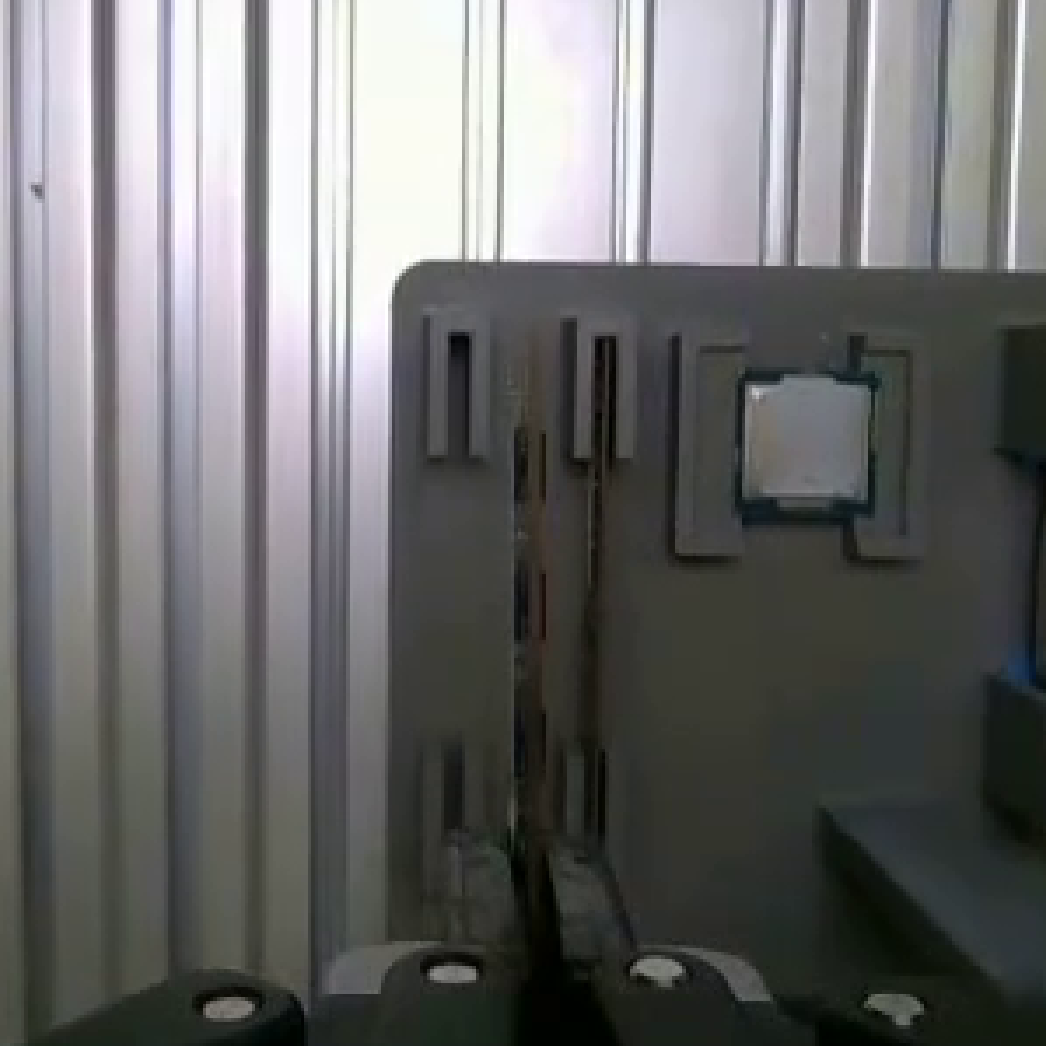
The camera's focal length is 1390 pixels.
Toward which side of the frame must the ram at (543, 666) be moved to get to the tray at (771, 704)? Say left or right.
Answer:
right
In the picture, would the chip at (806, 442) be moved right or left to get to the ram at (543, 666)?
Answer:
left
Which way does the chip at (806, 442) have to go in the picture to reach the tray at (771, 704)? Up or down?
Answer:
down
To head to the ram at (543, 666), should the chip at (806, 442) move down or up in the image?
Answer:
down
Quick one: the chip at (806, 442) wider than 3 in? Answer yes or no.
Answer:
No
